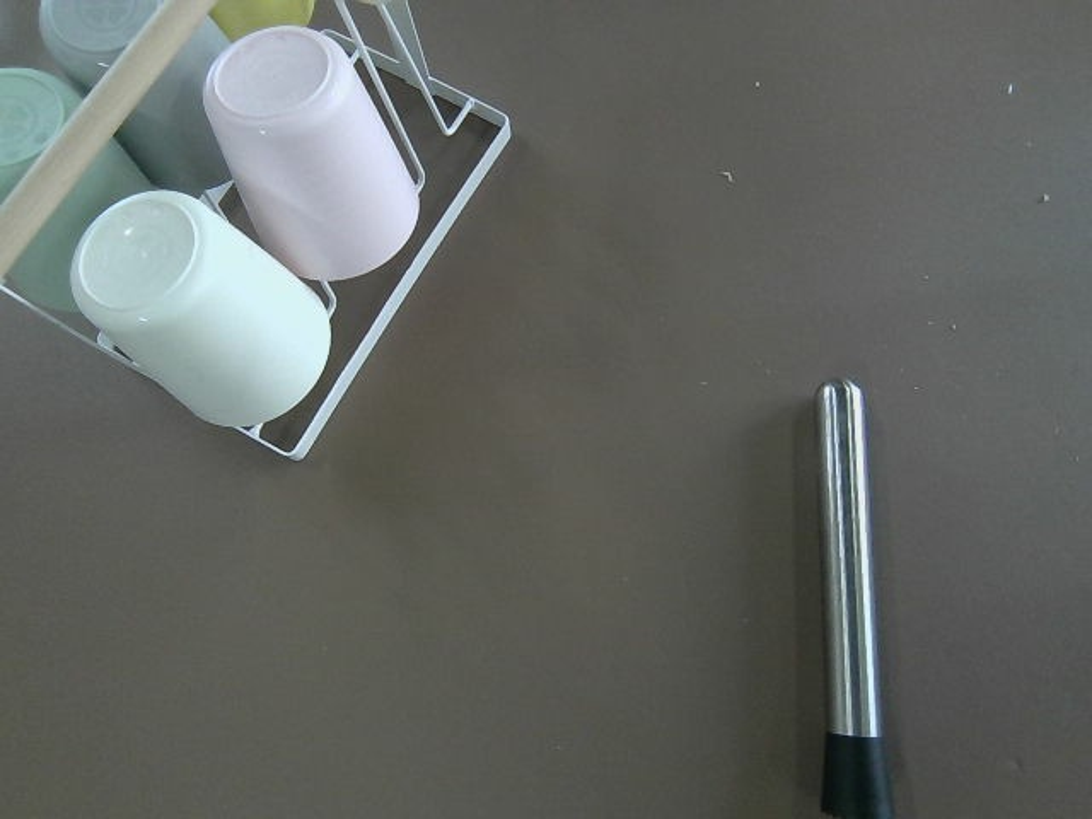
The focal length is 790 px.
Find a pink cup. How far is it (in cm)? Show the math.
Location: (328, 191)
Edges: (237, 187), (381, 119)
Size in the image = √((381 - 237)² + (187 - 119)²) = 159 px
Real size ≈ 6.3 cm
Depth = focal length × real size / size in the image = 790 × 6.3 / 159 = 31.3 cm
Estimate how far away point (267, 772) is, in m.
0.39
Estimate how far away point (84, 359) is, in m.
0.45
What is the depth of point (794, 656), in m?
0.39
